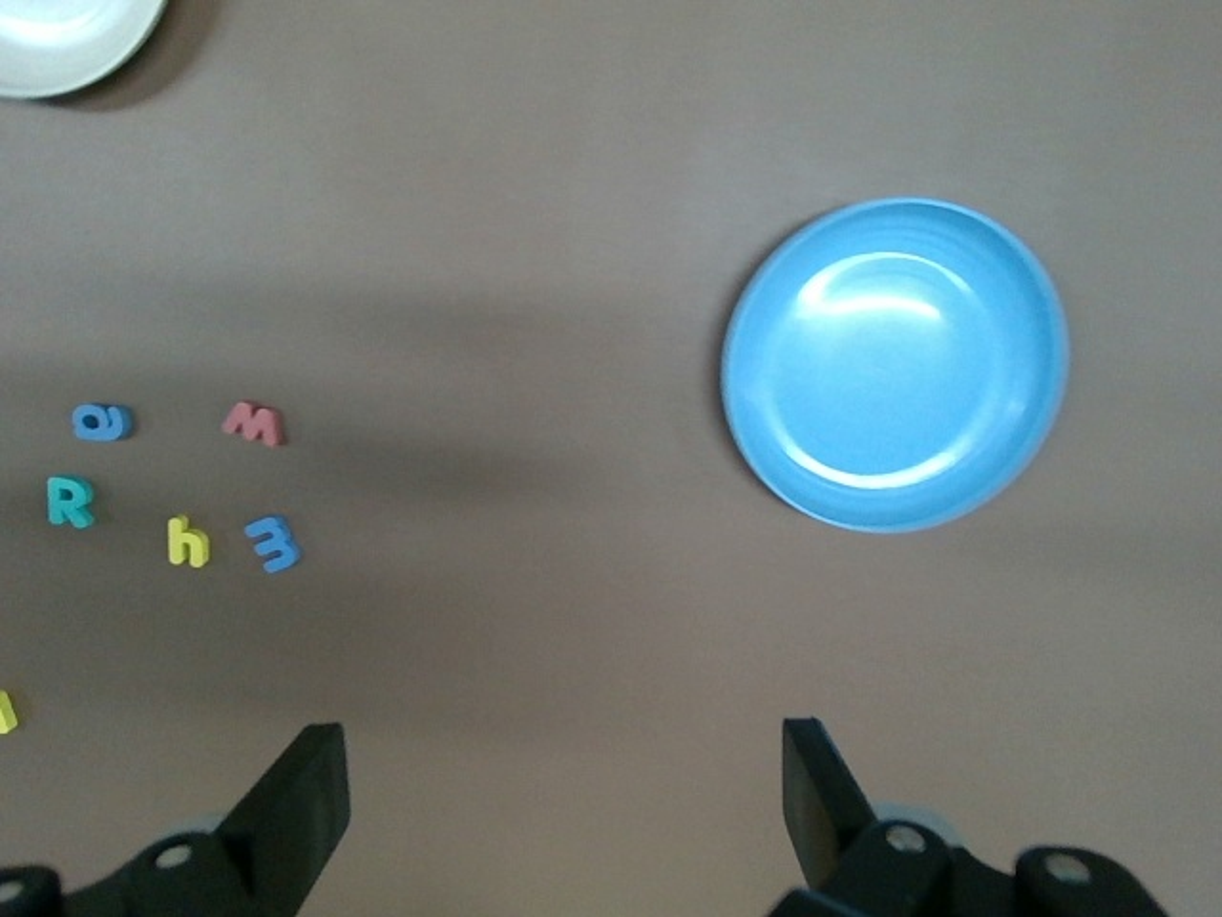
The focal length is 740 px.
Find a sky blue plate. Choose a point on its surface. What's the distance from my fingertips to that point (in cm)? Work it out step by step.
Where the fingertips would meet: at (566, 730), depth ~ 16.4 cm
Sky blue plate: at (898, 354), depth ~ 44.9 cm
Ahead = object depth - fingertip depth = 44.9 - 16.4 = 28.5 cm
Right of the fingertips ~ 18.3 cm
Down from the fingertips ~ -12.5 cm
Straight-line distance = sqrt(ahead**2 + right**2 + down**2) = sqrt(28.5**2 + 18.3**2 + (-12.5)**2) = 36.1 cm
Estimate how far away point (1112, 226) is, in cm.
43.0
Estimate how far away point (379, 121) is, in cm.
43.3
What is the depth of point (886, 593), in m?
0.492
